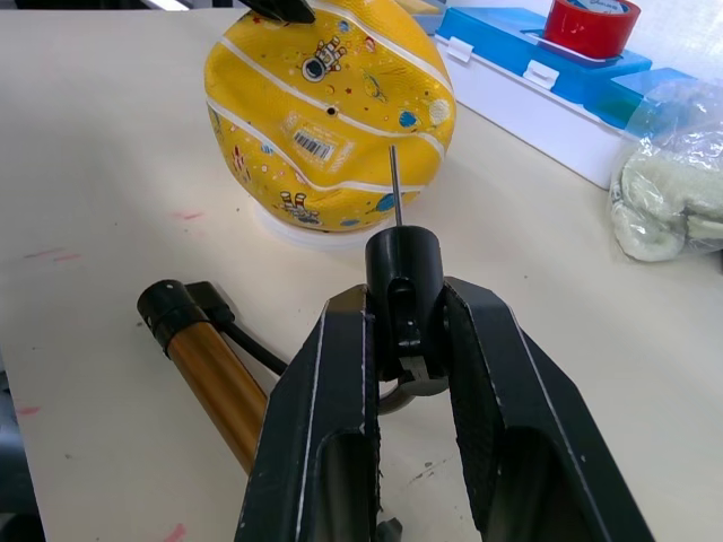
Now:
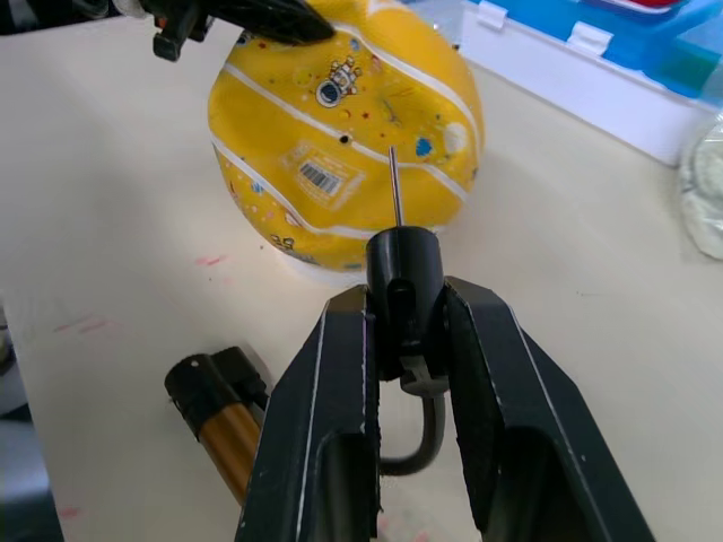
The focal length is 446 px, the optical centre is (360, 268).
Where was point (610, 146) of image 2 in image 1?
[555, 168]
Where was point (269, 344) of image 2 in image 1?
[239, 288]
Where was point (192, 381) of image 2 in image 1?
[164, 300]
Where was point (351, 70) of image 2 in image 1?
[336, 49]
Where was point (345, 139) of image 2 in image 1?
[331, 111]
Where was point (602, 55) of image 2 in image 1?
[550, 90]
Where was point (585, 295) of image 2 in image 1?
[527, 276]
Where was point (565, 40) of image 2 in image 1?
[520, 74]
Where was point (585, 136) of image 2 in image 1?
[534, 158]
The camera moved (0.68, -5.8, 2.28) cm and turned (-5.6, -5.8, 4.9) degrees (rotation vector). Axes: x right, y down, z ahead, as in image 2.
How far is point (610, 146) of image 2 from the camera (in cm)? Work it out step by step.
Match in image 1: (555, 168)
Lens distortion: small
Without the rotation = (555, 168) rotated by (5.6, 5.8, -4.9) degrees = (606, 95)
Shift in y = 95 - 146 = -51 px
Pixels from centre = 95 - 268 = -173 px
Depth = (focal length · move down - pixels from centre · move ahead) / shift = (446 · (-5.8) - (-173) · 2.28) / (-51) = (-2586.8 - (-394.44)) / (-51) = -2192.36 / (-51) = 43.0 cm
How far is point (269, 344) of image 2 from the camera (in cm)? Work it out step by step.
Match in image 1: (239, 288)
Lens distortion: small
Without the rotation = (239, 288) rotated by (5.6, 5.8, -4.9) degrees = (287, 253)
Shift in y = 253 - 344 = -91 px
Pixels from centre = 253 - 268 = -15 px
Depth = (focal length · move down - pixels from centre · move ahead) / shift = (446 · (-5.8) - (-15) · 2.28) / (-91) = (-2586.8 - (-34.2)) / (-91) = -2552.6 / (-91) = 28.1 cm
